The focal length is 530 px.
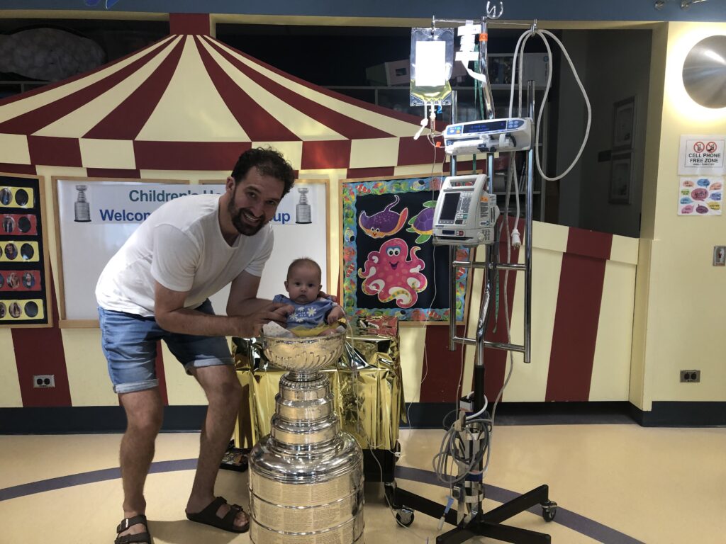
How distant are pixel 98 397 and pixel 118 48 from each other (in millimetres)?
2711

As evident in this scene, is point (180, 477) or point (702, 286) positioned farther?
point (702, 286)

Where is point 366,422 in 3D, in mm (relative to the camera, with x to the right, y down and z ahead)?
(16, 635, 2252)

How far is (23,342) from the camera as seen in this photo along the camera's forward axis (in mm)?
2975

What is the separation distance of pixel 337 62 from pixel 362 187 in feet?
6.75

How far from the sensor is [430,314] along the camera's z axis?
303 centimetres

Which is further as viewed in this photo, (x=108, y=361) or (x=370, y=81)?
(x=370, y=81)

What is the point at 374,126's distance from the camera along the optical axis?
9.61 ft

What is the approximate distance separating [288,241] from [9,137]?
1558mm

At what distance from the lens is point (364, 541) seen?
1.85 meters

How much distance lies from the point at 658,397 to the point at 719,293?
68 cm

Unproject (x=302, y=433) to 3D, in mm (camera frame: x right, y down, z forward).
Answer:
(-190, 506, 1676)

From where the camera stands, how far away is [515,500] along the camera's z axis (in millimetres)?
2059

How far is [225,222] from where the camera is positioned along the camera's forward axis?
77.8 inches

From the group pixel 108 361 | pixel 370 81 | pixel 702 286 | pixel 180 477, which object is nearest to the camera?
pixel 108 361

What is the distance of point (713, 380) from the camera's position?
10.1ft

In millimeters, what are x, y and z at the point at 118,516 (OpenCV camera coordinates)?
(-1017, 1017, 2225)

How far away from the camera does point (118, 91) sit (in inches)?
113

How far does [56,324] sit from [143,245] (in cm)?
134

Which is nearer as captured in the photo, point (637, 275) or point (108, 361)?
point (108, 361)

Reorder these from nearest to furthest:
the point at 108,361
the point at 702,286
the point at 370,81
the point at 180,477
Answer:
1. the point at 108,361
2. the point at 180,477
3. the point at 702,286
4. the point at 370,81

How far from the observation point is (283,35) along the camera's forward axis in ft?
14.9

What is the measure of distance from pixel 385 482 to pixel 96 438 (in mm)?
1732
